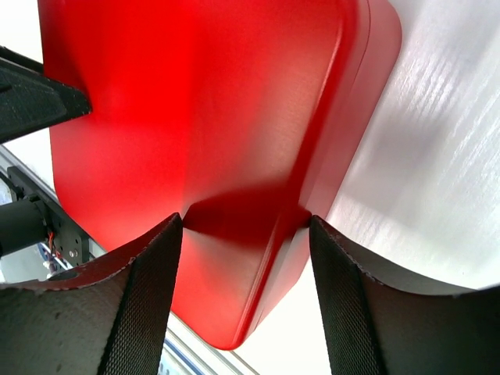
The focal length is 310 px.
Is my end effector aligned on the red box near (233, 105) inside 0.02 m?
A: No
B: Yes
A
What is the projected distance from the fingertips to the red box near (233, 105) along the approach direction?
0.015 m.
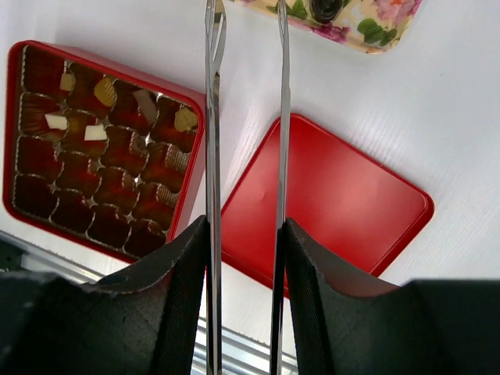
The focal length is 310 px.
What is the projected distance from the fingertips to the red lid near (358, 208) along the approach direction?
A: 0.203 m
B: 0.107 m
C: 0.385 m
B
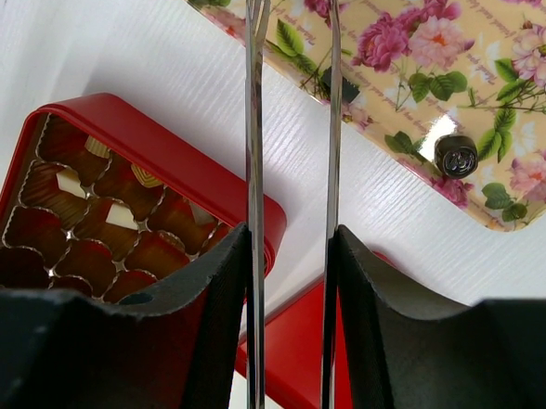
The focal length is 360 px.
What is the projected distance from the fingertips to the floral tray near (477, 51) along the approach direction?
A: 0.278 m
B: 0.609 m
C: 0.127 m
C
